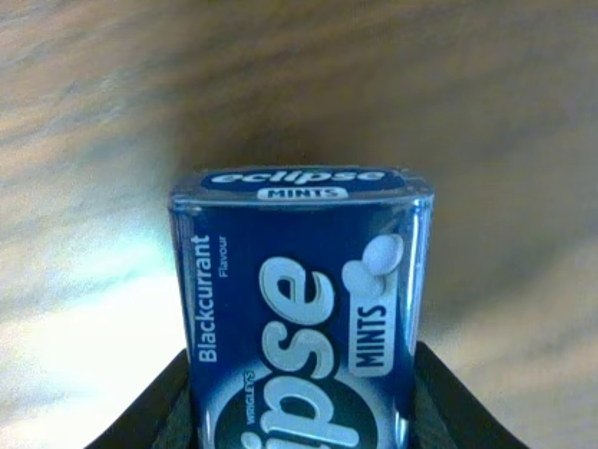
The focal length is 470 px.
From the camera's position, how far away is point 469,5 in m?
0.085

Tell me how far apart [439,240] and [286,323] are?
47mm

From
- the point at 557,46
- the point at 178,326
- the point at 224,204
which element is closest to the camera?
the point at 224,204

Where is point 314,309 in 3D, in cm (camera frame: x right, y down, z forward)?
(0.2, 1.2, 6.8)

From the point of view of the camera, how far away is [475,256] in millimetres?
102

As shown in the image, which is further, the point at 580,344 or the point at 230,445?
the point at 580,344

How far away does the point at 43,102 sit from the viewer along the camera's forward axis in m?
0.091

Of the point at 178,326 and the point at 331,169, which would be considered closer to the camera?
the point at 331,169

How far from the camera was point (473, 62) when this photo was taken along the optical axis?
0.089 metres

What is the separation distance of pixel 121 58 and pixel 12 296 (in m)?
0.060

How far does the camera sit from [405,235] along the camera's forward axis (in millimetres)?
66

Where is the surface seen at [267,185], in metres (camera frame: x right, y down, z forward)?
(-0.005, -0.006, 0.070)

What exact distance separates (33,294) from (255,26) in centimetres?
7.7

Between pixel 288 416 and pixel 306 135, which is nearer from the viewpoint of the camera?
pixel 288 416

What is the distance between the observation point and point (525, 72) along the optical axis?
8.9 cm

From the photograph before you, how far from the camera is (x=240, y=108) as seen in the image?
0.300 ft

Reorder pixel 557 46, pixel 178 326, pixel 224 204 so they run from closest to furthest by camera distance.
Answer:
pixel 224 204
pixel 557 46
pixel 178 326

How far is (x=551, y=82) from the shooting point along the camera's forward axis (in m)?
0.090

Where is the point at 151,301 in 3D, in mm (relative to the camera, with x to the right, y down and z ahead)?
(-34, 18, 106)

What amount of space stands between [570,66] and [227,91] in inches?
2.62

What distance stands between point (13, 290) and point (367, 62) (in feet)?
0.303

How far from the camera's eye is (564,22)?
86 millimetres
